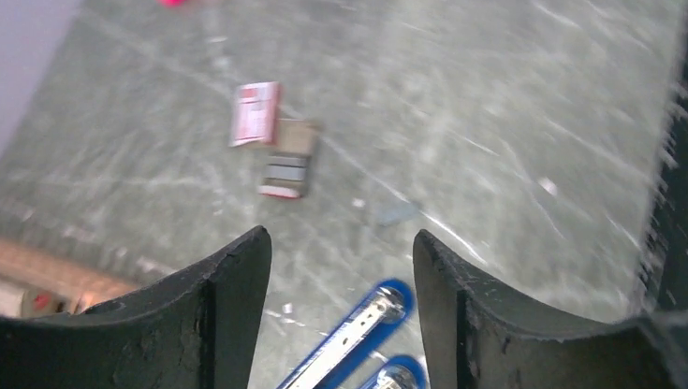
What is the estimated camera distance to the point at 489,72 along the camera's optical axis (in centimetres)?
36.1

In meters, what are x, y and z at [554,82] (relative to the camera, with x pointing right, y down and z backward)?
(0.183, -0.097, -0.340)

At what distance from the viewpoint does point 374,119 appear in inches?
15.07

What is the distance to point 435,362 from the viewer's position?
0.306 feet

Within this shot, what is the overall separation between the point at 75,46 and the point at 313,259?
1.491 ft

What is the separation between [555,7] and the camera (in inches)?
14.06

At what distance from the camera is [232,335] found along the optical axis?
9.6 centimetres

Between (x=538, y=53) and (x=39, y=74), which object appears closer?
(x=538, y=53)

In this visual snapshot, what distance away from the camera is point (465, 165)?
0.345 meters

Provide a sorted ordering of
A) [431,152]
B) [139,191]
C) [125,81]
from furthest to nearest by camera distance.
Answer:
[125,81], [139,191], [431,152]

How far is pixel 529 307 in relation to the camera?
0.080 metres

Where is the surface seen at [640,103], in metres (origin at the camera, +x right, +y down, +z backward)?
(0.241, -0.074, -0.315)

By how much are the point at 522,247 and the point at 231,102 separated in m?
0.324

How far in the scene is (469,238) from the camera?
1.079 feet

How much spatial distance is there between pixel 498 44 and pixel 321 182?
0.683ft

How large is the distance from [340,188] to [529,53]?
0.209 meters

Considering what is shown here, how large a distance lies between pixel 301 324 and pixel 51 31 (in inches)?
20.47

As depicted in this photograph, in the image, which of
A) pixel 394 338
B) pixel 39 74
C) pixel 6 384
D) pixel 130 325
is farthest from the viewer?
pixel 39 74

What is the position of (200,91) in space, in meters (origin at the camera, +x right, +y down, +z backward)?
(-0.160, -0.116, -0.457)

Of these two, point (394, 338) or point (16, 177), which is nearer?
point (394, 338)

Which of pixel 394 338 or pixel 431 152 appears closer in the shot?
pixel 394 338

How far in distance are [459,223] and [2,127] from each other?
575 millimetres

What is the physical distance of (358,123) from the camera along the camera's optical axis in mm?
386
